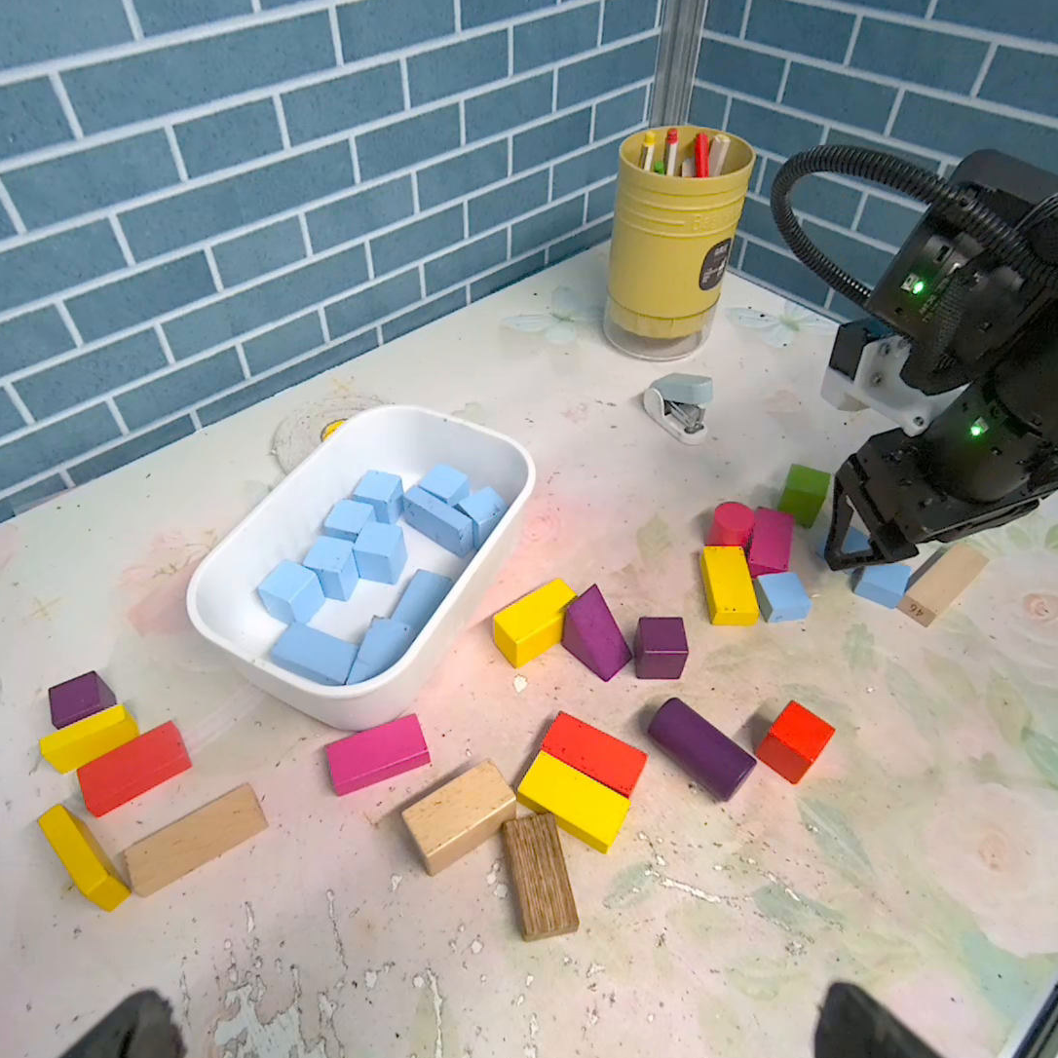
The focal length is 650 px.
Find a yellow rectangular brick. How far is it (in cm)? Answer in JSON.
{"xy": [586, 807], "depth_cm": 37.1}
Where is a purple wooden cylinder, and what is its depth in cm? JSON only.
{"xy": [717, 762], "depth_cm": 37.4}
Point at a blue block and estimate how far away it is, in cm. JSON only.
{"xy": [288, 591], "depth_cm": 44.7}
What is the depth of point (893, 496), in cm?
37.9
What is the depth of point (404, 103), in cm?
59.7
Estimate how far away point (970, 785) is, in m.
0.391
